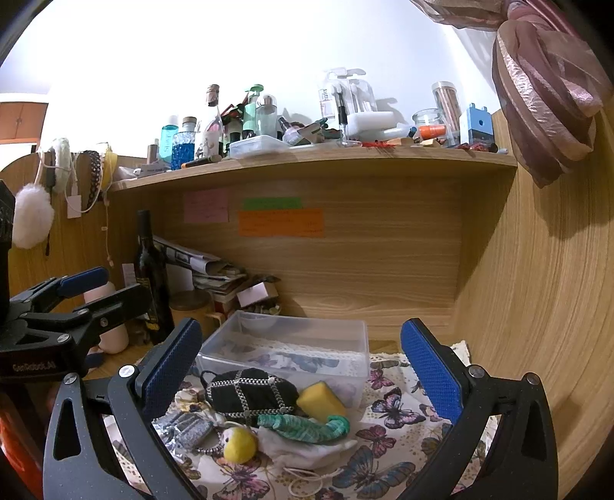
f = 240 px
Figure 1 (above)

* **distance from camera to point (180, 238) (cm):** 61.1
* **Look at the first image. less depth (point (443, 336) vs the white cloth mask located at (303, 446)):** white cloth mask located at (303, 446)
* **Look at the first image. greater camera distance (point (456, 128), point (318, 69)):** point (318, 69)
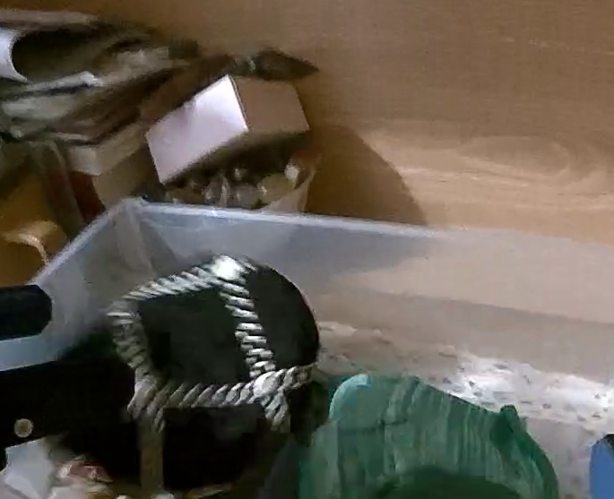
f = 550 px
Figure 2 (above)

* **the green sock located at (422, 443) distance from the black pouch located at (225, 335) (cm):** 8.5
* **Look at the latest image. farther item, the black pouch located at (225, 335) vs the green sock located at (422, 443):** black pouch
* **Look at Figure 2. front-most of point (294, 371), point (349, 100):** point (294, 371)
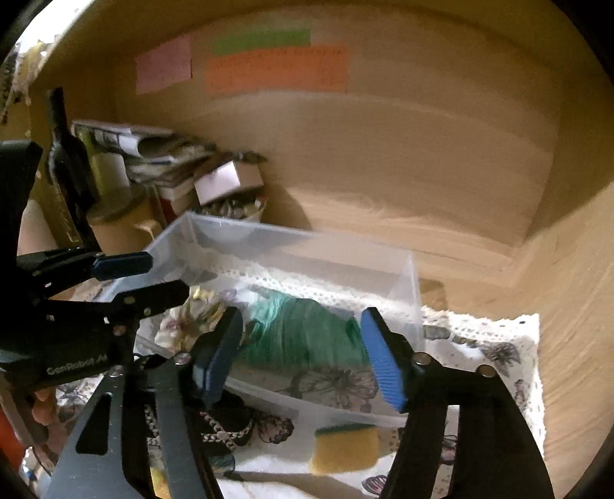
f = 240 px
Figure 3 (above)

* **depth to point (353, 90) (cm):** 23.2
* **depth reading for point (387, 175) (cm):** 28.5
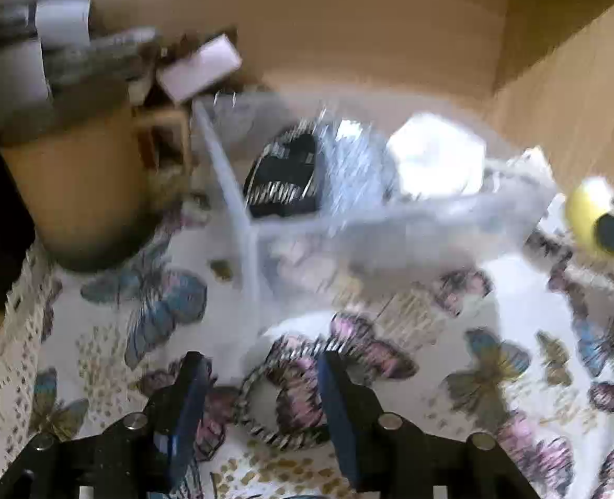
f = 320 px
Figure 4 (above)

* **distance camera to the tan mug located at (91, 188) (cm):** 14.7
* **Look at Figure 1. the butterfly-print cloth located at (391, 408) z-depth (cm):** 27.7
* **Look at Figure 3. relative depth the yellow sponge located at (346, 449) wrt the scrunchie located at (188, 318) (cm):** -11.3
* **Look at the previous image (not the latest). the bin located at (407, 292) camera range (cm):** 19.0
